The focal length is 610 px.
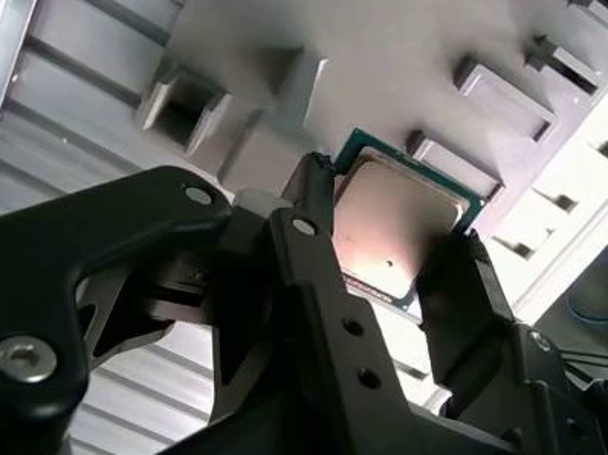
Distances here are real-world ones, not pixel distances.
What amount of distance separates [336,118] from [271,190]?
14.1 cm

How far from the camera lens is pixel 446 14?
0.316 m

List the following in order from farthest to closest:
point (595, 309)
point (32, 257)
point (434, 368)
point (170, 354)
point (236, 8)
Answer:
point (595, 309) → point (170, 354) → point (236, 8) → point (434, 368) → point (32, 257)

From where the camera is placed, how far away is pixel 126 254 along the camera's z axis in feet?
0.294

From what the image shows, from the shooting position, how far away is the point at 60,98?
1.175ft

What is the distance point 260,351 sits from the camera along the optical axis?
98 mm

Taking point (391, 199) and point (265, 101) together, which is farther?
point (265, 101)

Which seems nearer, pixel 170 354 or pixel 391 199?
pixel 391 199

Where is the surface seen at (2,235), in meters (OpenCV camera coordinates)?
(-0.039, 0.001, 0.081)

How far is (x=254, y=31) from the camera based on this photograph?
1.074 ft

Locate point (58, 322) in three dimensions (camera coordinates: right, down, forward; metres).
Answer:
(-0.029, 0.011, 0.072)

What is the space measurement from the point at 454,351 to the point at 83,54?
0.292 m

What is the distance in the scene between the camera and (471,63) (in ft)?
1.062

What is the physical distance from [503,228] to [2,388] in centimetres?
35.0

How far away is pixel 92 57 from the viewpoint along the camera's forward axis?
0.346m

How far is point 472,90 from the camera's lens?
12.66 inches

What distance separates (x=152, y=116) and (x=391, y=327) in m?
0.212

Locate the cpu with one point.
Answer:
(394, 228)
